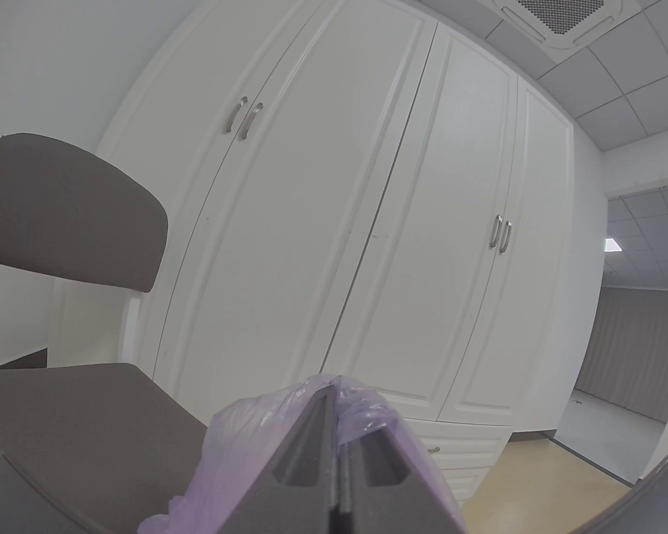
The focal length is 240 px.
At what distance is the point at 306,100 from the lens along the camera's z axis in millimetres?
564

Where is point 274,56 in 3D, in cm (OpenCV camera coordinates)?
(-17.1, -59.4, 54.8)

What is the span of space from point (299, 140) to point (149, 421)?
2.147 ft

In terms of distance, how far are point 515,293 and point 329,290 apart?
60.6cm

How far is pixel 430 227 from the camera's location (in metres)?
0.620

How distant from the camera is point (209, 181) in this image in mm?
530

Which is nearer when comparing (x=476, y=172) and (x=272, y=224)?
(x=272, y=224)

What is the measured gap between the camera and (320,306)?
575 millimetres

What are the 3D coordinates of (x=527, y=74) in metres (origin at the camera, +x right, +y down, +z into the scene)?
(1.666, -1.666, 1.398)

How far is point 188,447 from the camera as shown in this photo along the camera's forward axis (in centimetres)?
28.1

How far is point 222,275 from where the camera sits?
0.539m

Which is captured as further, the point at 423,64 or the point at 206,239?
the point at 423,64

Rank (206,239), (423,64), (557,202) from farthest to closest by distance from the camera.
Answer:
1. (557,202)
2. (423,64)
3. (206,239)

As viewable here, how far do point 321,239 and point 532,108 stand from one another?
100.9 centimetres

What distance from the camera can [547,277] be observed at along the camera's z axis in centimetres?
70.3

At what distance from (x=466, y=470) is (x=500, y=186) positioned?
1.008 metres

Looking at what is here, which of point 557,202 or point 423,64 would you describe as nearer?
point 423,64

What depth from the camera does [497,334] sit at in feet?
2.184

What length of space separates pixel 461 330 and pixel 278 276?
52.8 cm

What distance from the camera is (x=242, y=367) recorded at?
21.55 inches

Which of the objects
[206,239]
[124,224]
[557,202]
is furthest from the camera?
[557,202]

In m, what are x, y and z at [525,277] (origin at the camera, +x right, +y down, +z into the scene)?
(0.634, 0.036, 0.683)

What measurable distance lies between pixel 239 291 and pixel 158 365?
0.974ft
